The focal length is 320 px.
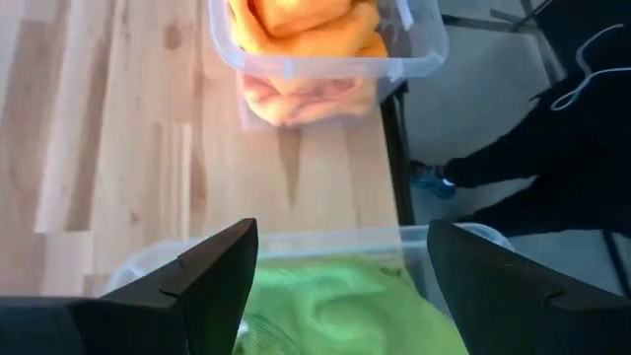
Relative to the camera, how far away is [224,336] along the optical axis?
79 mm

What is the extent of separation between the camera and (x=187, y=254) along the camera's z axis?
77 mm

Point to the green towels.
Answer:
[344, 311]

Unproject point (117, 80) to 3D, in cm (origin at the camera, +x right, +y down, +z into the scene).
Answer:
(-21.8, -10.9, 34.5)

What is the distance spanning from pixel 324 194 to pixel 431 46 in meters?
0.183

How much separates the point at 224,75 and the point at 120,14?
0.451 feet

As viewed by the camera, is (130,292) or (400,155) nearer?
(130,292)

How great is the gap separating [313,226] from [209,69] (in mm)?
219

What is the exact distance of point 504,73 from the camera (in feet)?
5.430

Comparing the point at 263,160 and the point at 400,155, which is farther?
the point at 400,155

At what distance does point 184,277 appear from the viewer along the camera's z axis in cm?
6.5

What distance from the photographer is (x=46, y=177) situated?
30.1 centimetres

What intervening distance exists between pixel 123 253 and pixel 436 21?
1.154ft

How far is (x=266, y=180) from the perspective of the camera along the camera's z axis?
35.2 centimetres

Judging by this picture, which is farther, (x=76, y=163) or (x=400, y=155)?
(x=400, y=155)

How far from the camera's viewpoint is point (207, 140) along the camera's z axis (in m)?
0.349

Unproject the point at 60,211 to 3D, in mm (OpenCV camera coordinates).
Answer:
(-241, 29, 296)

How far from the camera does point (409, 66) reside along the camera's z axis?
25.0 centimetres
